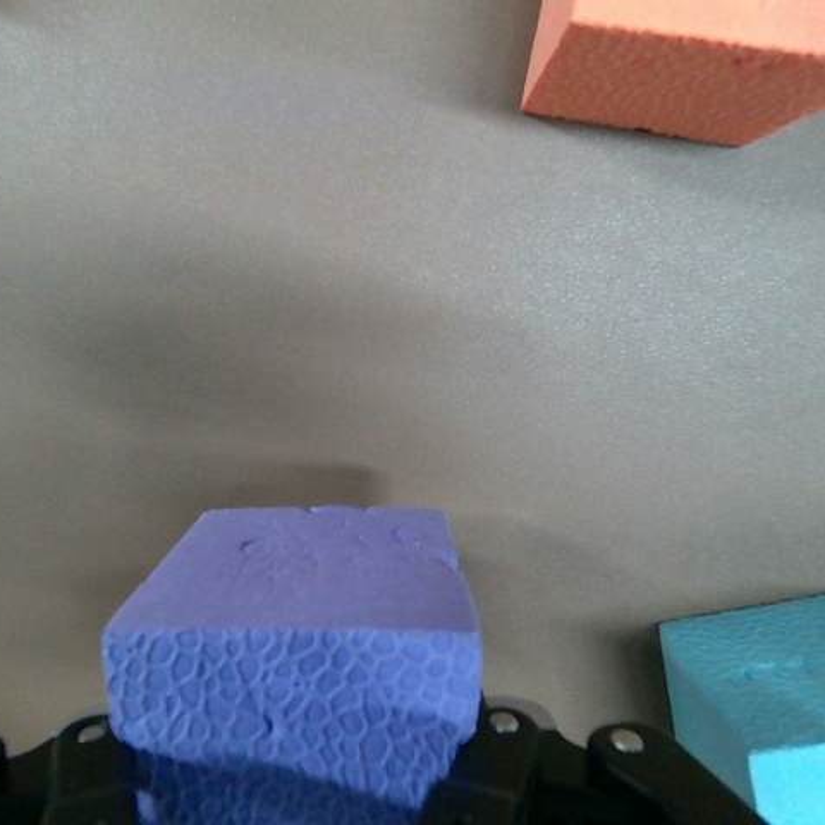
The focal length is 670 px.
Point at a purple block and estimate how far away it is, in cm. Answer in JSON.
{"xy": [303, 643], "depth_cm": 10.1}
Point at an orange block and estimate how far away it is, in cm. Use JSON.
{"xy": [700, 69], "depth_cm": 12.9}
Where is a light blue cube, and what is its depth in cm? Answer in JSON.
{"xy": [789, 691], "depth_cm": 15.3}
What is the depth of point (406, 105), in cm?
17.5
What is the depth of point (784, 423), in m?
0.181
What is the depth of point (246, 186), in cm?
18.2
